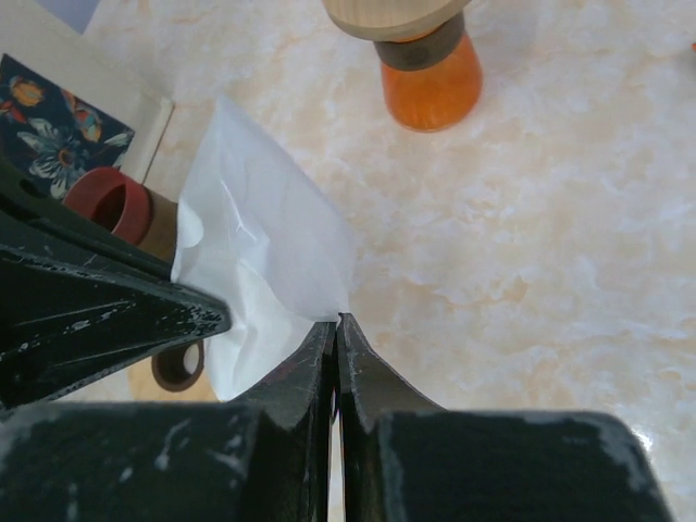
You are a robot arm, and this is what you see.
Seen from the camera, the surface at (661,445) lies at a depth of 27.4 cm.
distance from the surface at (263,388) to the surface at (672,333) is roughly 31.5 cm
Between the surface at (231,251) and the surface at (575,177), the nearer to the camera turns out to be the surface at (231,251).
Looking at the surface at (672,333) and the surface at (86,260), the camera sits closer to the surface at (86,260).
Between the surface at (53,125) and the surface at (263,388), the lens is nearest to the surface at (263,388).
